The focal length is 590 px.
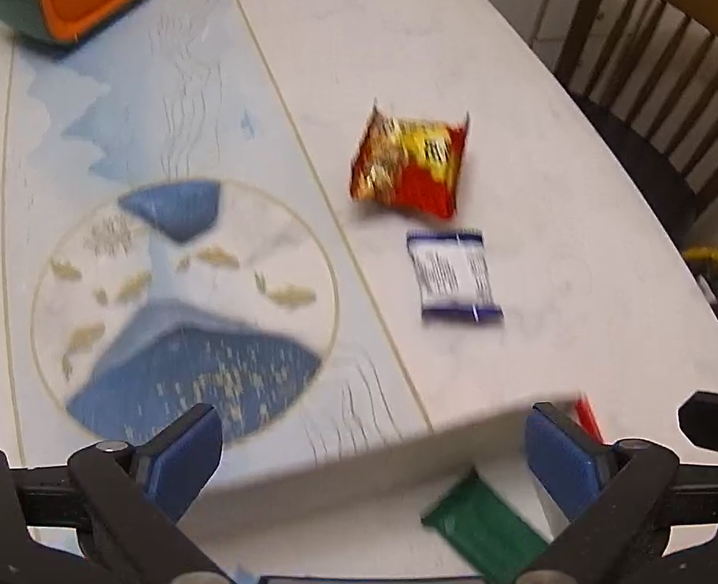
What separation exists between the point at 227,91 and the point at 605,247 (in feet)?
1.320

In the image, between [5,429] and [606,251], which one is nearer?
[5,429]

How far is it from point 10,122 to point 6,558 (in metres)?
0.608

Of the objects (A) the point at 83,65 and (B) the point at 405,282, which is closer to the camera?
(B) the point at 405,282

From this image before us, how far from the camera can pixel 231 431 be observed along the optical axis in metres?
0.398

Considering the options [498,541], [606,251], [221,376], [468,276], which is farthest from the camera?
[606,251]

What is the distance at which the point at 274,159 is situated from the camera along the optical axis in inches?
20.73

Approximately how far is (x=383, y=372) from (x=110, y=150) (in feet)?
1.092

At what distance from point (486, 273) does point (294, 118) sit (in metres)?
0.241

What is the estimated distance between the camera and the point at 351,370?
0.430m

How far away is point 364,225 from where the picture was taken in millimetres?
497

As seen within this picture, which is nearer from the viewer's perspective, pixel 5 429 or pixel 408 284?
pixel 5 429

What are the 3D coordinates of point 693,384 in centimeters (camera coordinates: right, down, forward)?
(28.6, 8.2, 44.4)

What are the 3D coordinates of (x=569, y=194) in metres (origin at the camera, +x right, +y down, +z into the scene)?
(0.203, -0.093, 0.537)

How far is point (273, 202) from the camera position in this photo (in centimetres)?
50.2

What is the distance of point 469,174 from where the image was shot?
1.763 feet

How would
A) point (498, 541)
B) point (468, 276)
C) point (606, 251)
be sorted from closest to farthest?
point (498, 541) < point (468, 276) < point (606, 251)

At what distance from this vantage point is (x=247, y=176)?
20.28 inches

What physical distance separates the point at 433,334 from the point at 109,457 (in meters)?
0.370

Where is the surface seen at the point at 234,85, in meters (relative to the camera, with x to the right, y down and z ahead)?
(-0.130, -0.212, 0.575)

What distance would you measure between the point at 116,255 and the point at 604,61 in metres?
0.991

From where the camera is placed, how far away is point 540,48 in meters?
1.121

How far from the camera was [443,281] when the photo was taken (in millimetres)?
456
